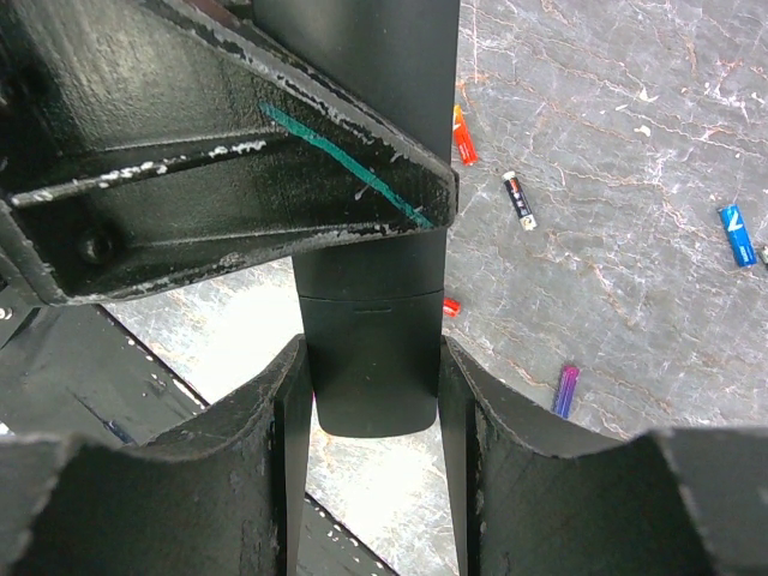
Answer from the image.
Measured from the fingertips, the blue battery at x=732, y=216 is 29.1 centimeters away.
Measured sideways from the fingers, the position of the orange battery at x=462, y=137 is 6.1 centimeters right.
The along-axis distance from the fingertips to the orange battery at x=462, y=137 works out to 20.7 centimeters.
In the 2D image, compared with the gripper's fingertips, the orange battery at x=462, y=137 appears higher.
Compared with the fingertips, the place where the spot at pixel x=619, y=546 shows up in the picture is lower.
